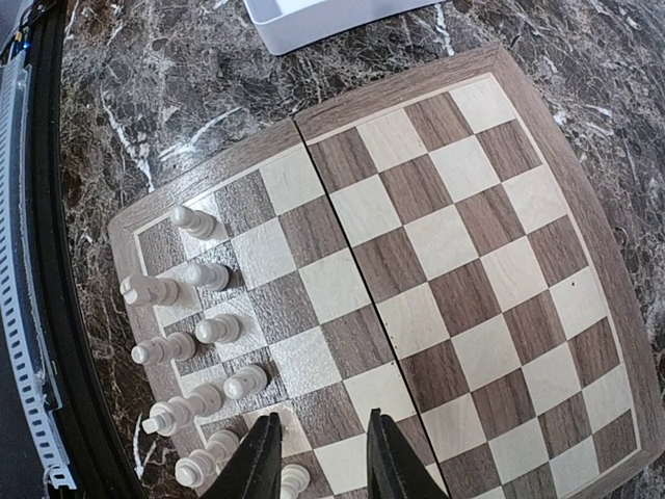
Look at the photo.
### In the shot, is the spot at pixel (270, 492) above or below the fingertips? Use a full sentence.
In the shot, the spot at pixel (270, 492) is below the fingertips.

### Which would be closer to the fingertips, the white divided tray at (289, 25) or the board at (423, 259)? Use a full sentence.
The jaws are nearer to one of the white divided tray at (289, 25) and the board at (423, 259), namely the board.

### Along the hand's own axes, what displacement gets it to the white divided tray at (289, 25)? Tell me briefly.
Move 0.9 inches left, 5.3 inches up and 7.3 inches forward.

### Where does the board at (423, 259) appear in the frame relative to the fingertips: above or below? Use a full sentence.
The board at (423, 259) appears above the fingertips in the frame.

